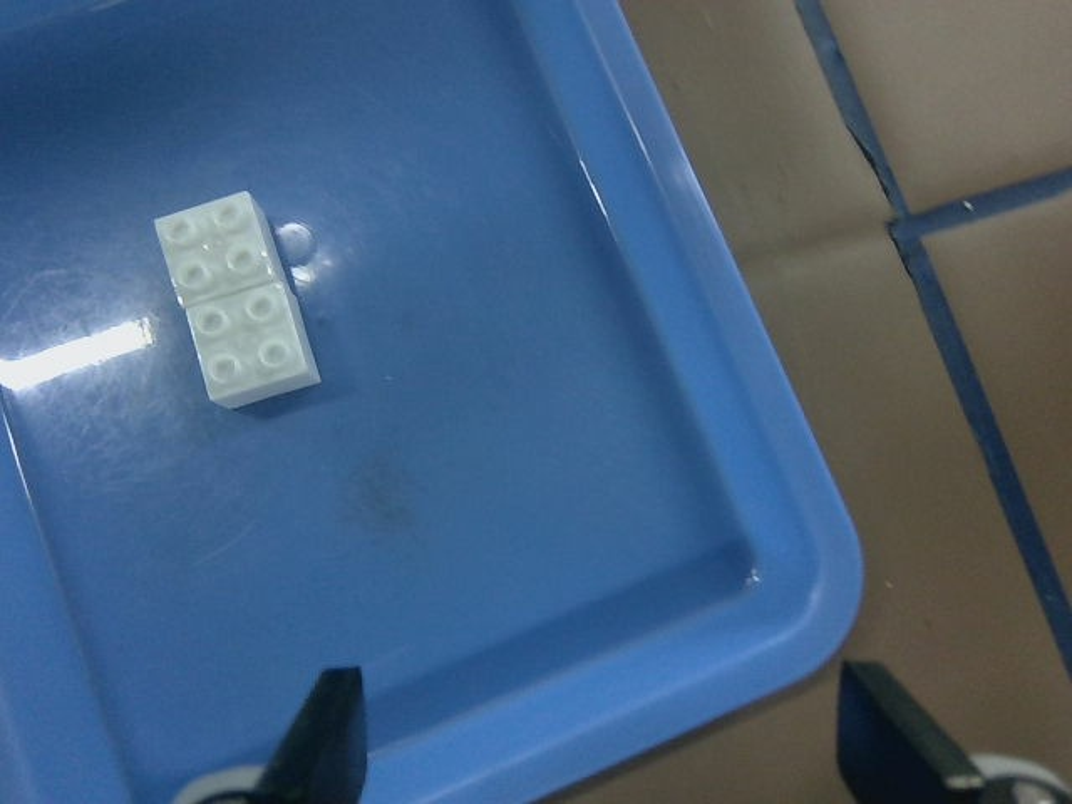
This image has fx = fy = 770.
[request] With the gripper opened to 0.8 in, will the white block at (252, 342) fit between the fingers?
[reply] no
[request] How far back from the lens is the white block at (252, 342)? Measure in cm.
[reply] Somewhere near 24.6 cm.
